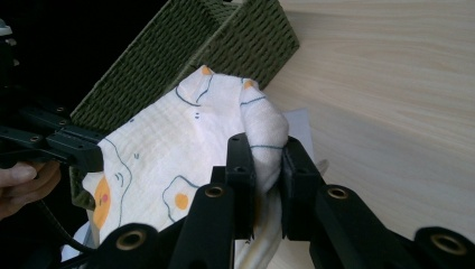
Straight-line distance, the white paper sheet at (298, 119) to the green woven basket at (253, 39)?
Roughly 13 cm.
